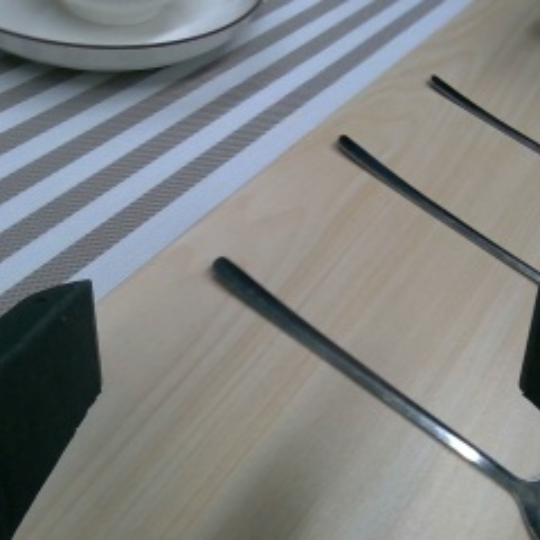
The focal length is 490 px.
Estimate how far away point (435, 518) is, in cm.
15.6
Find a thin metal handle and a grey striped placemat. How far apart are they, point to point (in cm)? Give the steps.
Thin metal handle: at (232, 277), depth ~ 19.2 cm
Grey striped placemat: at (1, 174), depth ~ 20.1 cm
Gap across the image ~ 10.6 cm
Depth gap = 20.1 - 19.2 = 0.9 cm
Total distance = sqrt(gap across the image**2 + depth gap**2) = sqrt(10.6**2 + 0.9**2) = 10.6 cm
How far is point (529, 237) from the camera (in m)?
0.237
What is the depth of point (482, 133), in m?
0.278
